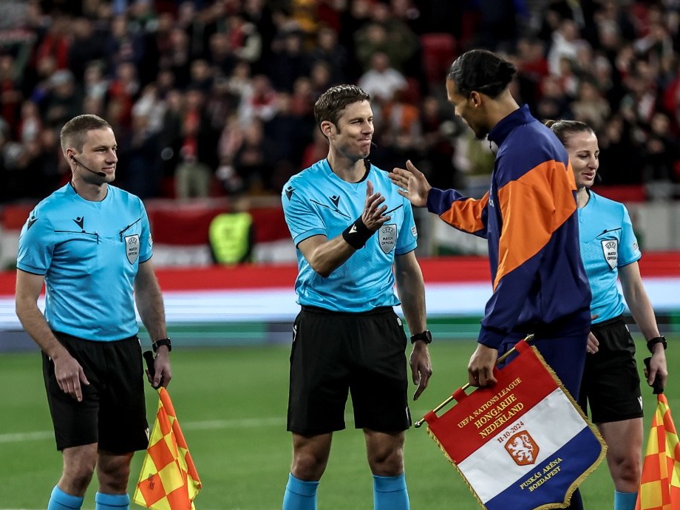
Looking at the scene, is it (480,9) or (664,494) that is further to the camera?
(480,9)

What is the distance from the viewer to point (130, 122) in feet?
165

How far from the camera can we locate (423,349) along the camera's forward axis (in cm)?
1543

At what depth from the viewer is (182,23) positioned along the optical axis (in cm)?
5279

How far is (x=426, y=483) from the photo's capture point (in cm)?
2274

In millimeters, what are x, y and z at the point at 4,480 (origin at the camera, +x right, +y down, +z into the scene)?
(-2442, 1641, 24127)

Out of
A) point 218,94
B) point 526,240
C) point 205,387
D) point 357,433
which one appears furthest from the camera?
point 218,94

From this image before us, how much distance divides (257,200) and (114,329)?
27.6 meters

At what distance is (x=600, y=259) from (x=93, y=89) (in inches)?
1442

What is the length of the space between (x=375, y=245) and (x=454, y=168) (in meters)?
28.5

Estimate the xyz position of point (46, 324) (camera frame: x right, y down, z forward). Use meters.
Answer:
(-1.31, 0.31, 14.80)

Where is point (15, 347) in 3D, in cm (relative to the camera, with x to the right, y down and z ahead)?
(-437, 124, 4478)

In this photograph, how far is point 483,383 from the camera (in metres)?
13.2

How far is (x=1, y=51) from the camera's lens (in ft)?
186

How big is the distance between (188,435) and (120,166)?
794 inches

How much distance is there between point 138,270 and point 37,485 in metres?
7.96

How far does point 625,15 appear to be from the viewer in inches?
1870

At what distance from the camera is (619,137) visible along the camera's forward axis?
42289mm

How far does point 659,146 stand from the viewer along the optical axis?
42.1m

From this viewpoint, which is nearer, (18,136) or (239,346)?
(239,346)

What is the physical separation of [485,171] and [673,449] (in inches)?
1101

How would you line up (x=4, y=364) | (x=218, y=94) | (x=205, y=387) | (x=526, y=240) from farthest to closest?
(x=218, y=94), (x=4, y=364), (x=205, y=387), (x=526, y=240)

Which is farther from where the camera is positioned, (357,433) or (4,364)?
(4,364)
